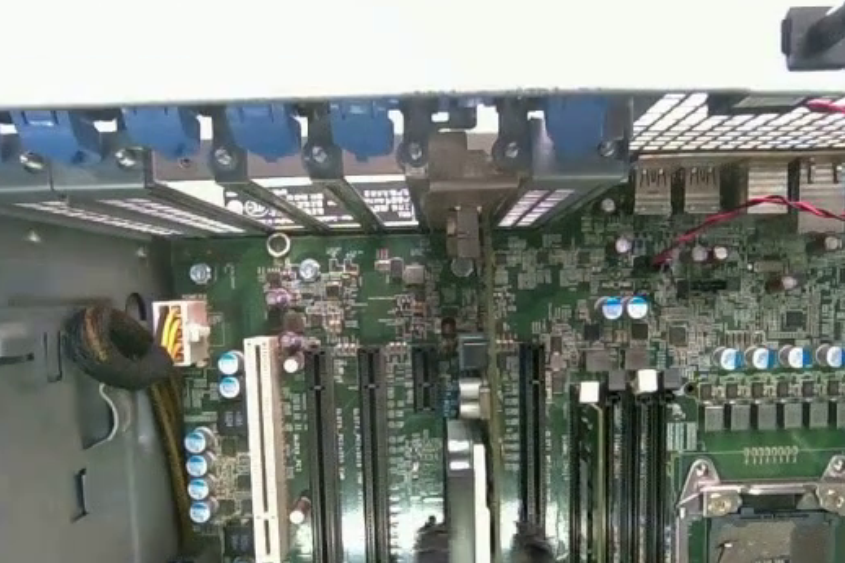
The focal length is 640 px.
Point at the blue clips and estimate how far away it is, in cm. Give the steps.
Pixel: (264, 130)
Opposite edges: (231, 134), (298, 130)
Apparent span = sqrt((298 - 231)^2 + (134 - 130)^2) = 67 px
Real span ≈ 1.3 cm
Depth = focal length * real span / apparent span = 640 * 1.3 / 67 = 12.4 cm
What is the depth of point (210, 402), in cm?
24.6
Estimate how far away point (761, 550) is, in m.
0.25
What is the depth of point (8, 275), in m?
0.16
